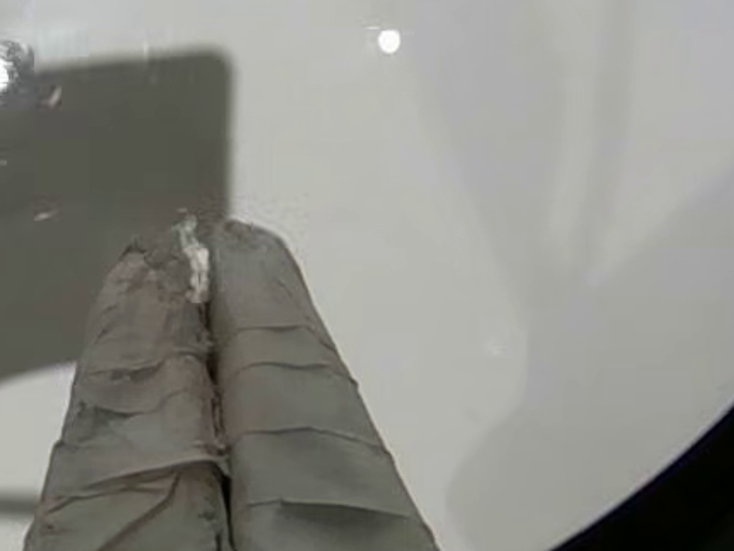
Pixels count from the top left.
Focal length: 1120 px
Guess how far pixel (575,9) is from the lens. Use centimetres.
Close to 23.7cm.

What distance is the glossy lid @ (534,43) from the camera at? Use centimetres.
I'd estimate 23.6cm.

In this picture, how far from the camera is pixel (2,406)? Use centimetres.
Depth: 19.3cm.

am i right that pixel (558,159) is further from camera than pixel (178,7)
Yes

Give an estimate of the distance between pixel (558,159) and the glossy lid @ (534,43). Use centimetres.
They're about 3.1cm apart.

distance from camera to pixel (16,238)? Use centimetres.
It's roughly 18.2cm from the lens.

